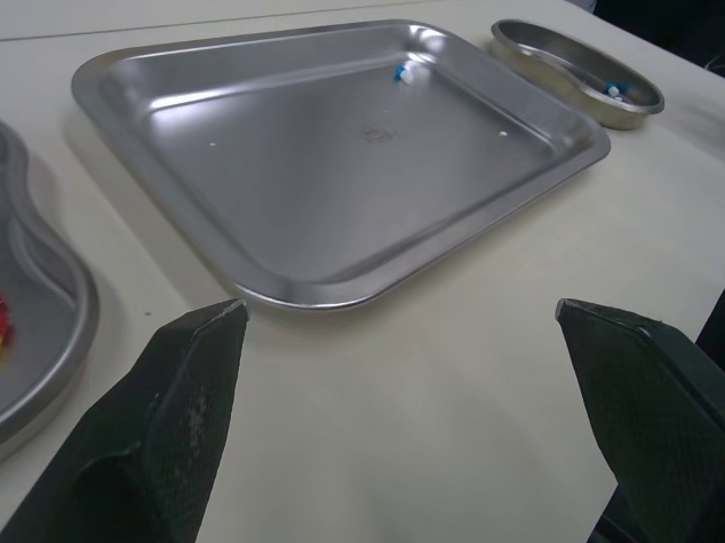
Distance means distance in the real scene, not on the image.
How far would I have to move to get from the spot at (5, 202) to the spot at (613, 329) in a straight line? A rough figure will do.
226 mm or so.
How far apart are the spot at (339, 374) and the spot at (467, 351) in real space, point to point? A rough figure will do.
My estimate is 58 mm.
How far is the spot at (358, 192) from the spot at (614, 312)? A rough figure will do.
Just about 179 mm.
